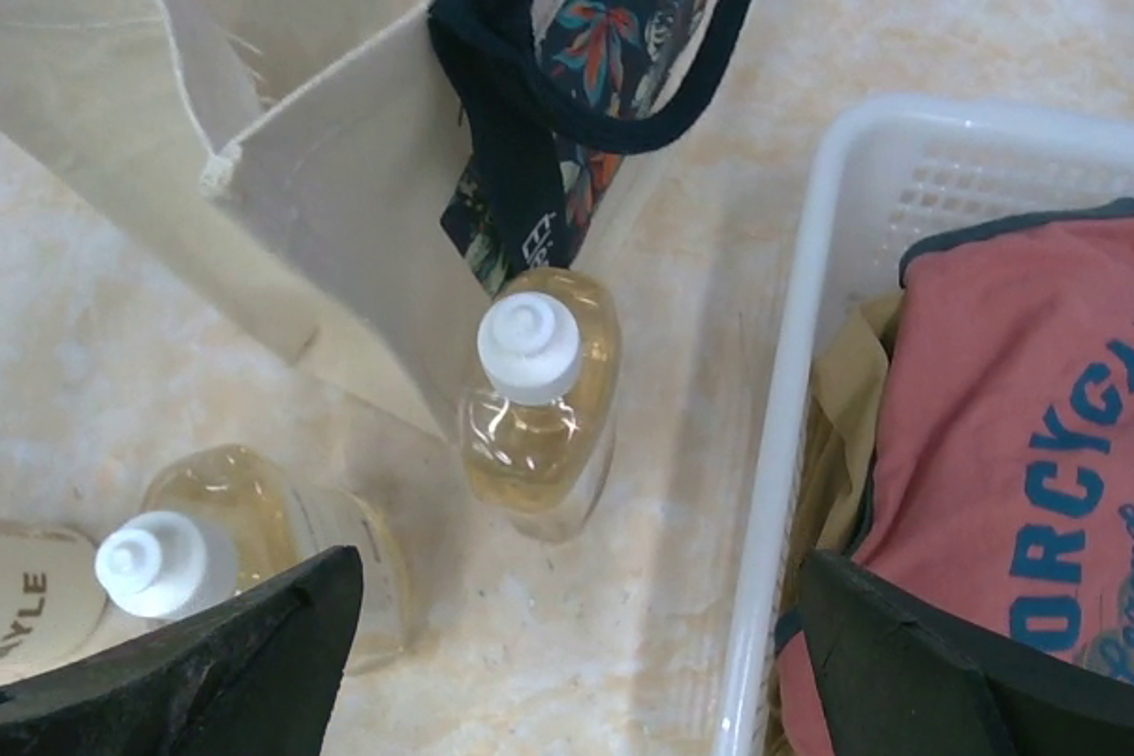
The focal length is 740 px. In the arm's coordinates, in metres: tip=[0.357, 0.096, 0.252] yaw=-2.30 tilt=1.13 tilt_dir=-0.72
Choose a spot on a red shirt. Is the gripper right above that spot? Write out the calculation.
Red shirt: at (1050, 450)
Going straight down, the gripper lands at: (596, 613)
Gap right in the picture ~ 0.167 m
Gap up in the picture ~ 0.052 m
Picture right, in the arm's axes = (cos(yaw), sin(yaw)) = (cos(-2.30), sin(-2.30)) = (-0.666, -0.746)
Picture up, in the arm's axes = (-sin(yaw), cos(yaw)) = (0.746, -0.666)
Move = gap right * picture right + gap up * picture up = 0.167 * (-0.666, -0.746) + 0.052 * (0.746, -0.666) = (-0.072, -0.159) m
New position = tip + move = (0.357, 0.096) + (-0.072, -0.159) = (0.285, -0.063) m
Distance to move = sqrt((-0.072)**2 + (-0.159)**2) = 0.175 m
Lined up (within 0.02 m)? 0.175 >= 0.02, so no
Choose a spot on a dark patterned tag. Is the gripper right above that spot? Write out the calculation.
Dark patterned tag: at (561, 104)
Going straight down, the gripper lands at: (596, 613)
Gap right in the picture ~ -0.008 m
Gap up in the picture ~ 0.143 m
Picture right, in the arm's axes = (cos(yaw), sin(yaw)) = (cos(-2.30), sin(-2.30)) = (-0.666, -0.746)
Picture up, in the arm's axes = (-sin(yaw), cos(yaw)) = (0.746, -0.666)
Move = gap right * picture right + gap up * picture up = -0.008 * (-0.666, -0.746) + 0.143 * (0.746, -0.666) = (0.112, -0.089) m
New position = tip + move = (0.357, 0.096) + (0.112, -0.089) = (0.469, 0.007) m
Distance to move = sqrt(0.112**2 + (-0.089)**2) = 0.143 m
Lined up (within 0.02 m)? 0.143 >= 0.02, so no
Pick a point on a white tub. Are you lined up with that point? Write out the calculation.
White tub: at (796, 339)
Going straight down, the gripper lands at: (596, 613)
Gap right in the picture ~ 0.081 m
Gap up in the picture ~ 0.101 m
Picture right, in the arm's axes = (cos(yaw), sin(yaw)) = (cos(-2.30), sin(-2.30)) = (-0.666, -0.746)
Picture up, in the arm's axes = (-sin(yaw), cos(yaw)) = (0.746, -0.666)
Move = gap right * picture right + gap up * picture up = 0.081 * (-0.666, -0.746) + 0.101 * (0.746, -0.666) = (0.021, -0.128) m
New position = tip + move = (0.357, 0.096) + (0.021, -0.128) = (0.378, -0.032) m
Distance to move = sqrt(0.021**2 + (-0.128)**2) = 0.130 m
Lined up (within 0.02 m)? 0.130 >= 0.02, so no
